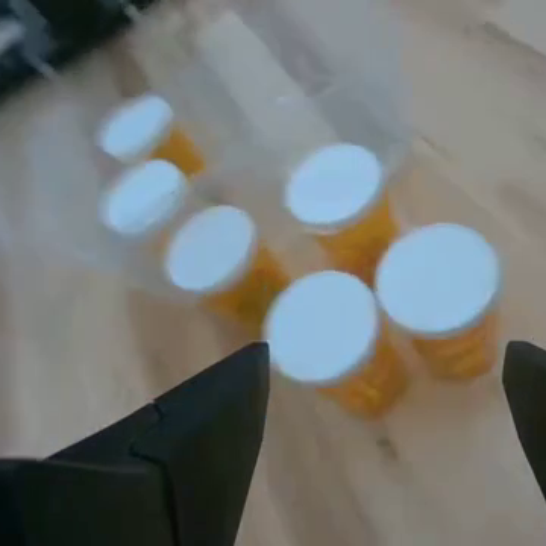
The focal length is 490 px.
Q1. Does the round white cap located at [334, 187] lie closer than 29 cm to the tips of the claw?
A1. yes

